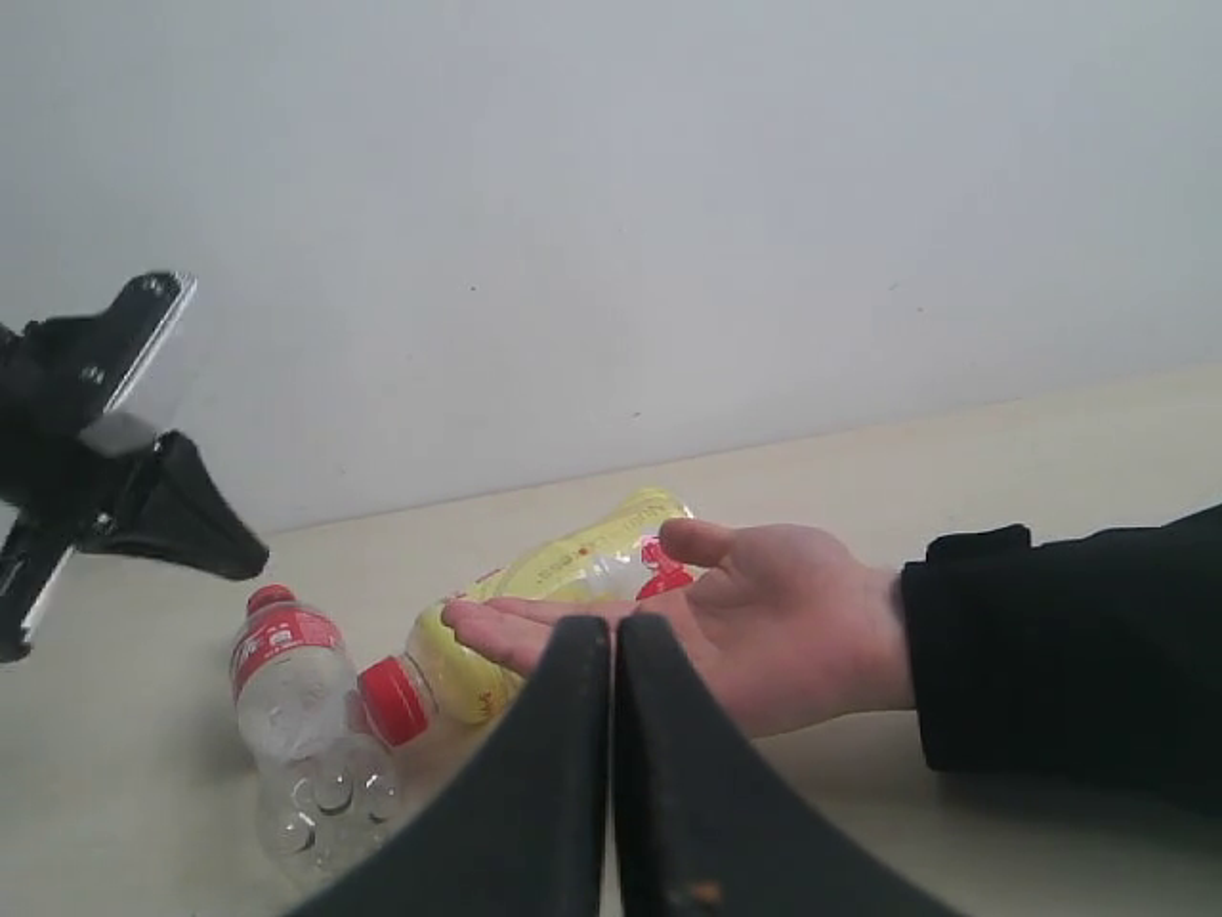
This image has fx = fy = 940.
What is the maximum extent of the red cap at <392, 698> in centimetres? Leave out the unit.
3.9
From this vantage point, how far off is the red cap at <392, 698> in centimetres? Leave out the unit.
46.0
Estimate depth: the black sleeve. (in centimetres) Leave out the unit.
28.2
